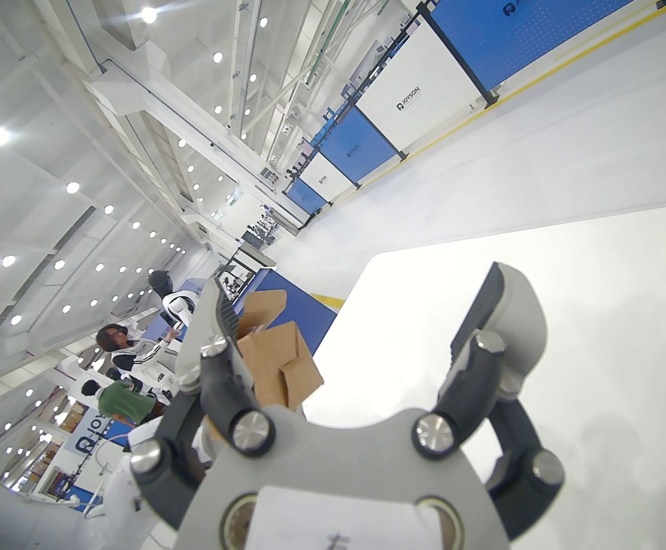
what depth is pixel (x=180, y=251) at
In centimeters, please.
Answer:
636.4 cm
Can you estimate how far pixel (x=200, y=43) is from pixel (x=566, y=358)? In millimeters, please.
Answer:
5508 mm
